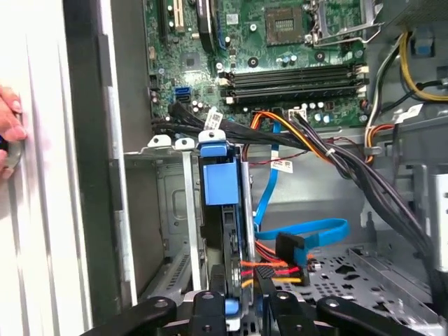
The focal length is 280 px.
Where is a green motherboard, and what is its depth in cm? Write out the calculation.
Location: (262, 38)
Opposite edges: (148, 64), (363, 64)
Apparent span = 363 − 148 = 215 px
Actual span ≈ 23.7 cm
Depth = focal length × actual span / apparent span = 280 × 23.7 / 215 = 30.9 cm
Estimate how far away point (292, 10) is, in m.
0.31
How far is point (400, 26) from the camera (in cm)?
28.0
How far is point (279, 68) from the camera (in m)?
0.31
